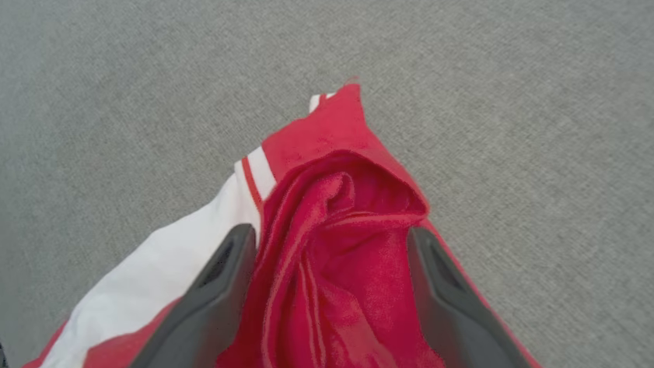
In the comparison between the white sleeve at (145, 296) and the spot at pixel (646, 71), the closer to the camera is the white sleeve at (145, 296).
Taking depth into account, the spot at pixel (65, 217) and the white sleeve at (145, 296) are 10.3 centimetres apart.
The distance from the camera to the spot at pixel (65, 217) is 21.3 centimetres.
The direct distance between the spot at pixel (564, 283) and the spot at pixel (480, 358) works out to 9.9 centimetres.
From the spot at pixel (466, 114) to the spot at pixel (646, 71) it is 8.8 centimetres.
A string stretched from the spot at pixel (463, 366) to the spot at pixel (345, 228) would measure 5.9 centimetres.
